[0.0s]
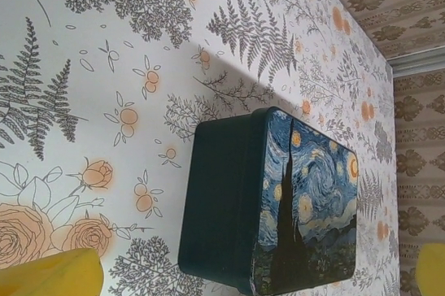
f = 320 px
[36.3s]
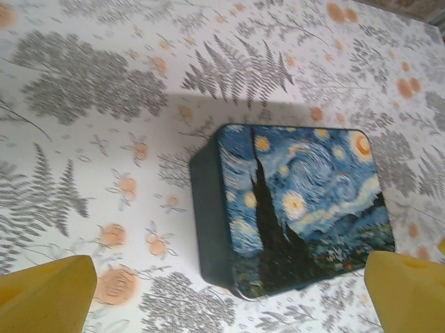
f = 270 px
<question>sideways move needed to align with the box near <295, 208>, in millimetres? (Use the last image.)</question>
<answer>Just about 54 mm right.</answer>
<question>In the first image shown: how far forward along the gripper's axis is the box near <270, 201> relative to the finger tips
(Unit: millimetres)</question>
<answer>106 mm forward.</answer>
